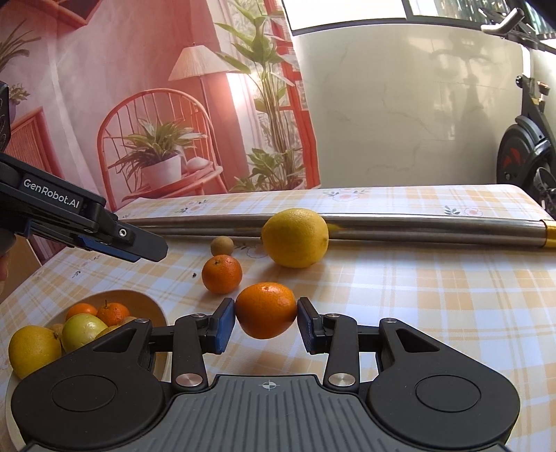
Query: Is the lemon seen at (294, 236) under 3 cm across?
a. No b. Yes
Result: a.
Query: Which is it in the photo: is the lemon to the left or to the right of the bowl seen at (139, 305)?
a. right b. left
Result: a.
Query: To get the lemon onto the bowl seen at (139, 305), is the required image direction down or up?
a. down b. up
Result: a.
